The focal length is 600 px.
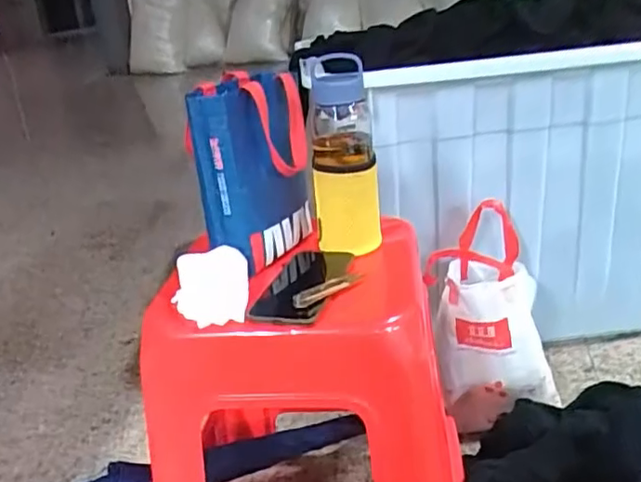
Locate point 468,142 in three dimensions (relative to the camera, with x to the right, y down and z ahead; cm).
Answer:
(26.2, -17.3, 106.1)

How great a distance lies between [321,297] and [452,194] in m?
0.590

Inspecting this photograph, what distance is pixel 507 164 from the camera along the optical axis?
3.583 ft

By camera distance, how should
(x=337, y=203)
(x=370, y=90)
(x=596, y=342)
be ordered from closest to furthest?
1. (x=337, y=203)
2. (x=370, y=90)
3. (x=596, y=342)

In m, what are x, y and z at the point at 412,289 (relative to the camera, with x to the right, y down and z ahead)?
(0.097, 0.052, 0.635)

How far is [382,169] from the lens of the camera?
1.127 metres

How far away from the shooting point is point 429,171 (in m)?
1.115

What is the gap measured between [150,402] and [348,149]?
0.360 meters

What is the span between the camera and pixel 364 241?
71.8 cm

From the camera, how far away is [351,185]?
690mm

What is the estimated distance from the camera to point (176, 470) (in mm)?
680

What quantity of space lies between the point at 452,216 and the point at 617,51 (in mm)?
394

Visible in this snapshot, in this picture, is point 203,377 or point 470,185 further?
point 470,185

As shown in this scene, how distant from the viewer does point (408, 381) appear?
0.645 meters

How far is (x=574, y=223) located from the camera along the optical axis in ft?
3.758

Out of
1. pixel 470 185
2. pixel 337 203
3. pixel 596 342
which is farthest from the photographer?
pixel 596 342

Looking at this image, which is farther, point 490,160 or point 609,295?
point 609,295

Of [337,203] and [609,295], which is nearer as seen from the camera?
[337,203]

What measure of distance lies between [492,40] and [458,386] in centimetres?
65.3

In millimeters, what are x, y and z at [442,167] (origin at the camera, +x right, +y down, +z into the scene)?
(223, -135, 1098)

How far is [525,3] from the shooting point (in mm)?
1129

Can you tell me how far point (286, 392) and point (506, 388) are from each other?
0.558m

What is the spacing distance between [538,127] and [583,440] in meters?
0.538
